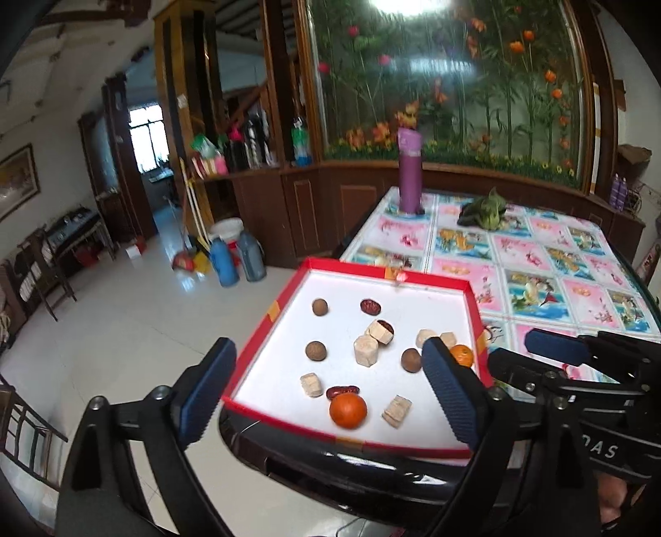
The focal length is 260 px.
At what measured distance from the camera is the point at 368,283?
381 millimetres

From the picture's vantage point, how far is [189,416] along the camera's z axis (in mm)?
60

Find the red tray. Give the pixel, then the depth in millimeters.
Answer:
[264, 330], 285 millimeters

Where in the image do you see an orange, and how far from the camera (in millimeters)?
[348, 410], 186 millimeters

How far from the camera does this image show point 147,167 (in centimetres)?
377.6

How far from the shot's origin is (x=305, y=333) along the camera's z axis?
30.0 cm

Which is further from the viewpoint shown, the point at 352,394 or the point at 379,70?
the point at 379,70

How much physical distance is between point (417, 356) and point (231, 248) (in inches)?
66.75

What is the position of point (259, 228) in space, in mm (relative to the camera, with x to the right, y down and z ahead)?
(-487, -277, 1700)

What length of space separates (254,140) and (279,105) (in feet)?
1.18

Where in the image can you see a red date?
(343,390)

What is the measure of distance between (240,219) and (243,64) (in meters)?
3.88

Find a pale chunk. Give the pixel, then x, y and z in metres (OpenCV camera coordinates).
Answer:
(396,411), at (0.057, 0.121, 0.188)

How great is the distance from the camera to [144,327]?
4.497 ft

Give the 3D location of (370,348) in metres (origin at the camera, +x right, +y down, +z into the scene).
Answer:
(0.040, 0.080, 0.245)

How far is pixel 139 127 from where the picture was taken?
3331mm

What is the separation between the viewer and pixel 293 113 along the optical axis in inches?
56.69

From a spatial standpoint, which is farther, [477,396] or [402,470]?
[402,470]

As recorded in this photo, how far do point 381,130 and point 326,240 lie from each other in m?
0.82

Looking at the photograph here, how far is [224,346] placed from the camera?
0.09 meters

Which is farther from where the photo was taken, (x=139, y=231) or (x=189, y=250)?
(x=139, y=231)
